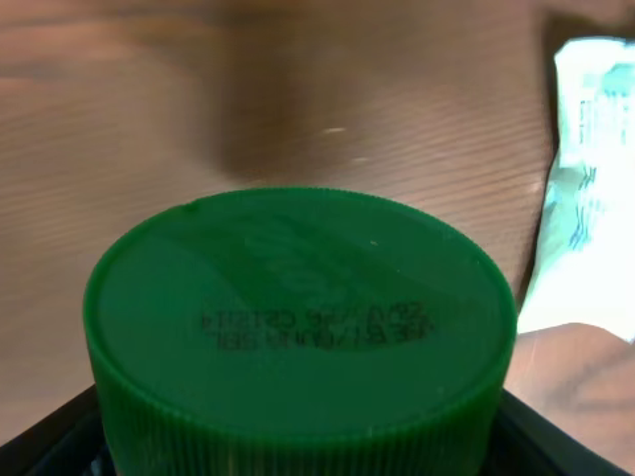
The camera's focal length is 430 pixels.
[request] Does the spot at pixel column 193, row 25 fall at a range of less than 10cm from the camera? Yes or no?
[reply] no
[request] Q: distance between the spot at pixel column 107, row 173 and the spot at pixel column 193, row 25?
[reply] 81mm
